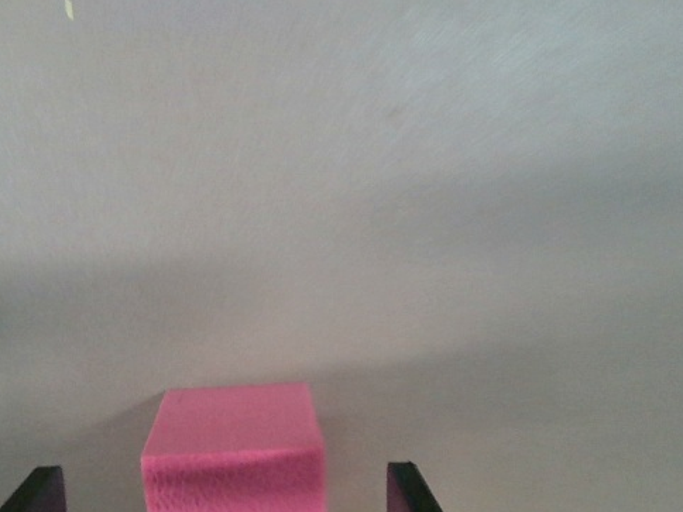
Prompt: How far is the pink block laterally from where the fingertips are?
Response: 0.2 cm right

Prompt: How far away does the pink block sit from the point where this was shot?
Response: 16.7 cm

